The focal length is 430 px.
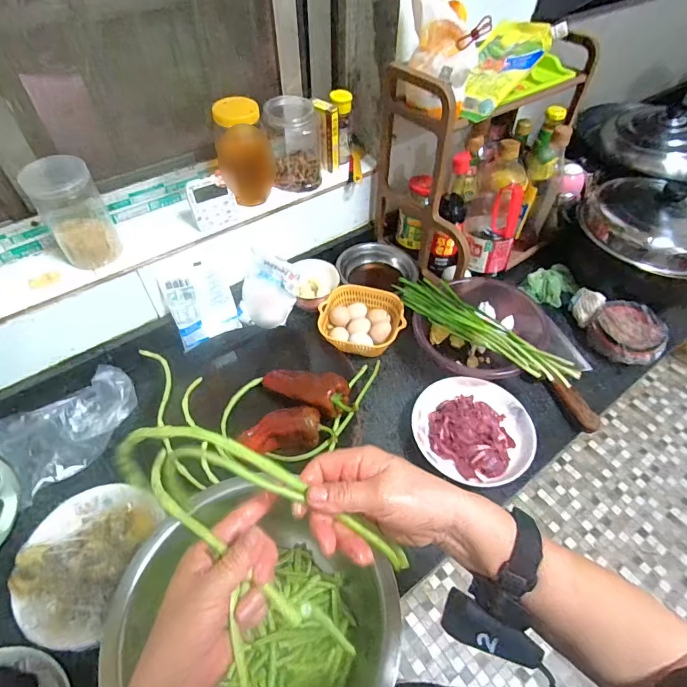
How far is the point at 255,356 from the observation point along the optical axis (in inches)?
33.06

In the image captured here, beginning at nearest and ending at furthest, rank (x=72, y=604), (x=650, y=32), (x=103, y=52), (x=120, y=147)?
(x=72, y=604) < (x=103, y=52) < (x=120, y=147) < (x=650, y=32)

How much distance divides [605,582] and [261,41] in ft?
3.112

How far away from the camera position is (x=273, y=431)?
59.8 centimetres

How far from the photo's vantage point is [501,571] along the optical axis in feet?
1.085

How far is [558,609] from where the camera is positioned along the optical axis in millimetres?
324

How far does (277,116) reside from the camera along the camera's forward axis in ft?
2.545

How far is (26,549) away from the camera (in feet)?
1.687

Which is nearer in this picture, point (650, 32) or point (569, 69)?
point (569, 69)

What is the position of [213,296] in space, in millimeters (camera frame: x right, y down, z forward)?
(-231, -83, 759)

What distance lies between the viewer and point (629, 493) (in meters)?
1.407

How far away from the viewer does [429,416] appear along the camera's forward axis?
0.690m

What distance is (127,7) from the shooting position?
2.246 feet

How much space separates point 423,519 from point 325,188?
0.648 metres

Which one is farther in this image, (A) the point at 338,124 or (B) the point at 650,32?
(B) the point at 650,32

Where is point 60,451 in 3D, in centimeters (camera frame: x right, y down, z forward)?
(-42.2, 16.1, 63.3)

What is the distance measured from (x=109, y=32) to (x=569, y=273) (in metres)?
0.943

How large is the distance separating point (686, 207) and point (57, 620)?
1126mm

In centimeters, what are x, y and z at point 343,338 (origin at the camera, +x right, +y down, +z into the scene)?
(0.0, -0.8, 76.7)

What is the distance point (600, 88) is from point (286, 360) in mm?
1625

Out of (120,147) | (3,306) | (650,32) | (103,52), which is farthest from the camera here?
(650,32)

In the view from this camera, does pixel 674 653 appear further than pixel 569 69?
No

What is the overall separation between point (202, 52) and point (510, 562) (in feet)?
2.988
